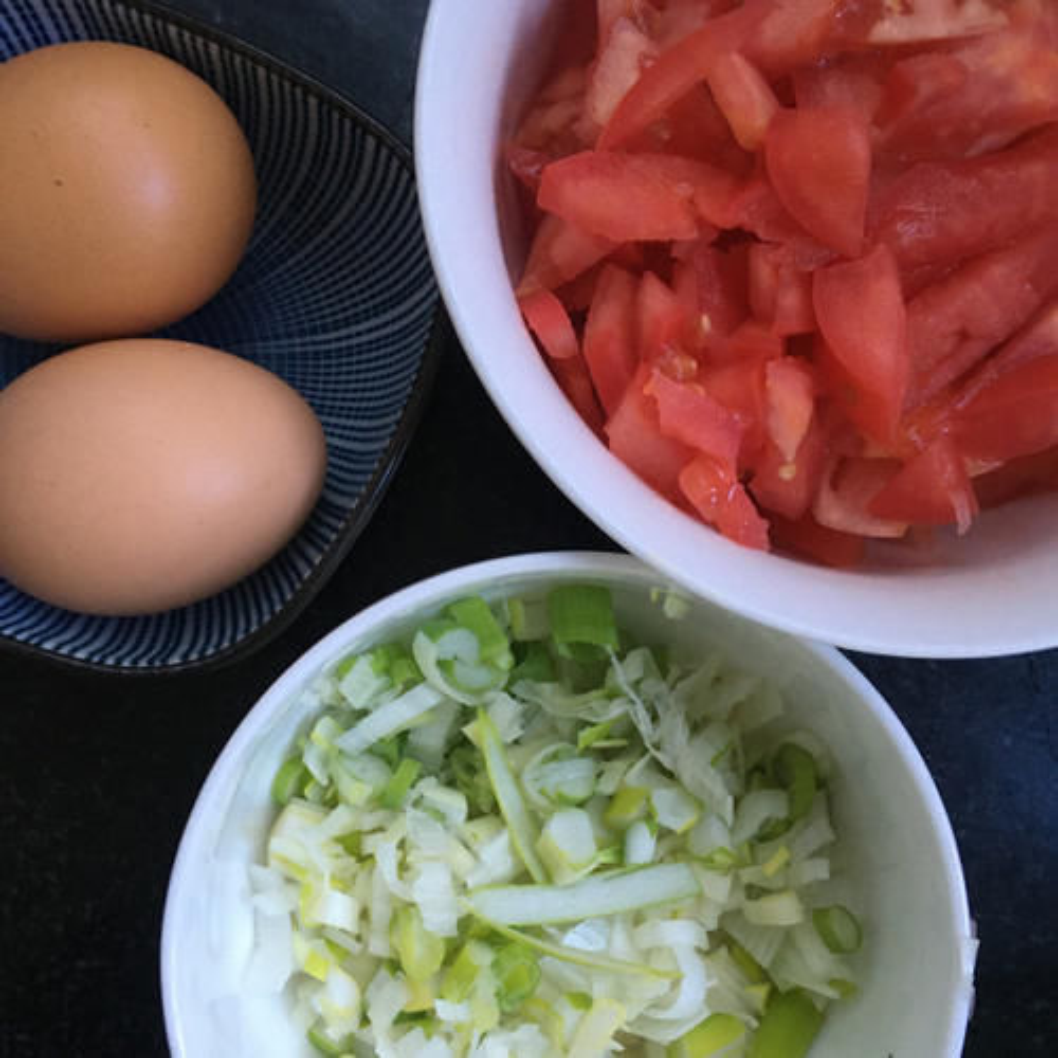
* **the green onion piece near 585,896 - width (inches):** 0.3
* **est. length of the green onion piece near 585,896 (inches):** 1.6
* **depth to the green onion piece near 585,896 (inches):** 12.9
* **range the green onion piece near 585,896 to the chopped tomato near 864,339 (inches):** 4.3
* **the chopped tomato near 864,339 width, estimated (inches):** 0.5
